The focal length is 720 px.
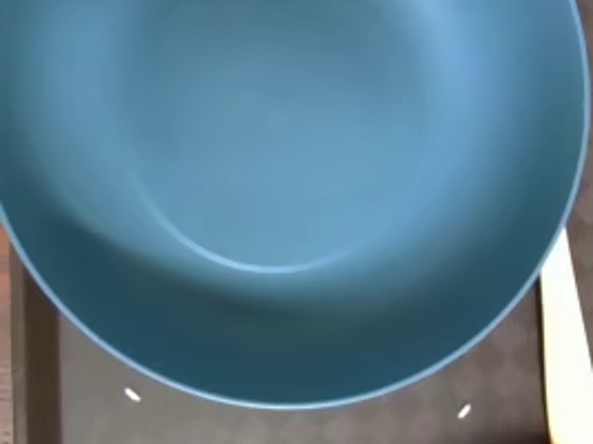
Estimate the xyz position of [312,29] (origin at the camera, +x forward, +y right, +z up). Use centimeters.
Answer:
(28.8, 0.5, 7.4)

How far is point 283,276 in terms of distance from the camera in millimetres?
284

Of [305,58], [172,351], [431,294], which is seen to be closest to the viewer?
[172,351]

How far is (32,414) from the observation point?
264 millimetres

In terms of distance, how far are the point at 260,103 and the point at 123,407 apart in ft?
0.424

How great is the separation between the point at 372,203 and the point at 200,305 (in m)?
0.080

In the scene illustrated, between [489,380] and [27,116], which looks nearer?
[27,116]

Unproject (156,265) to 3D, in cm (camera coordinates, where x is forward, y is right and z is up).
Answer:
(27.0, -5.3, -1.7)

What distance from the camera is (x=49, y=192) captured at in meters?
0.245

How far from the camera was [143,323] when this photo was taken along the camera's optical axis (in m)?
0.243

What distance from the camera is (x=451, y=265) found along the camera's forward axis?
10.57 inches

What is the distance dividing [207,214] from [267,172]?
2.9cm

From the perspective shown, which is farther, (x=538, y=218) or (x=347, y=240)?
(x=347, y=240)

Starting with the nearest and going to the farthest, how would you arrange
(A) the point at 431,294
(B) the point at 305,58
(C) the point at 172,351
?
(C) the point at 172,351 < (A) the point at 431,294 < (B) the point at 305,58

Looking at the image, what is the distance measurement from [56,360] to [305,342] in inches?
3.73

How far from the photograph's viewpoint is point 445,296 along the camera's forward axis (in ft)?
0.858

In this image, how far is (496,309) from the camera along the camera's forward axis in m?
0.246

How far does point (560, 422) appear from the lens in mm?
303

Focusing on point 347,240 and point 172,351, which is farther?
point 347,240

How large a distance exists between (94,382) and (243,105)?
0.398 feet

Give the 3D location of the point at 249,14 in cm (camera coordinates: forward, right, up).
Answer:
(28.4, -1.9, 7.9)

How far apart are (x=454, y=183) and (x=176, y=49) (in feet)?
0.386

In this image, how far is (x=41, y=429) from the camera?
264mm
